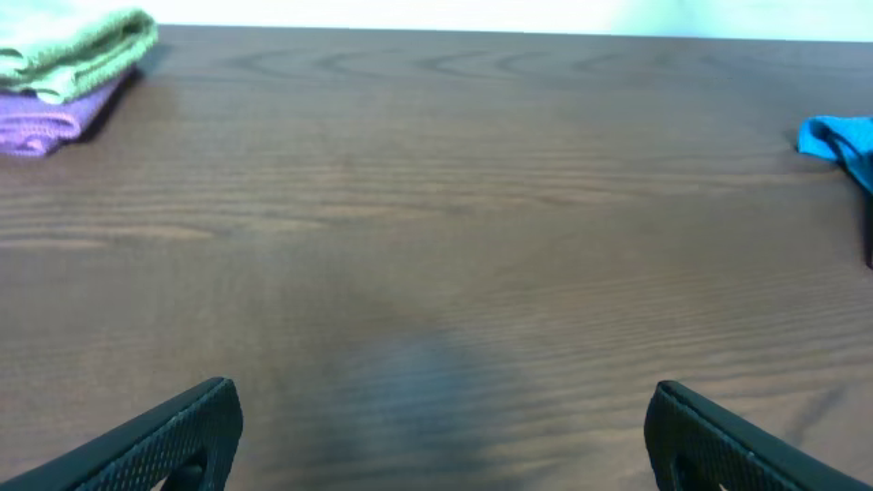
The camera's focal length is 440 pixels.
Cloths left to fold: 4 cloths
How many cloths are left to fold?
4 cloths
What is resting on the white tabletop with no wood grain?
The tabletop is not plain white; it is dark brown with visible wood grain, and cloths rest on it.
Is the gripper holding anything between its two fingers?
No, it's empty.
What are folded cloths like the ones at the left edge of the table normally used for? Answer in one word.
Cleaning
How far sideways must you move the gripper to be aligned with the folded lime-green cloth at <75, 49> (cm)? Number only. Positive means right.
-27.9
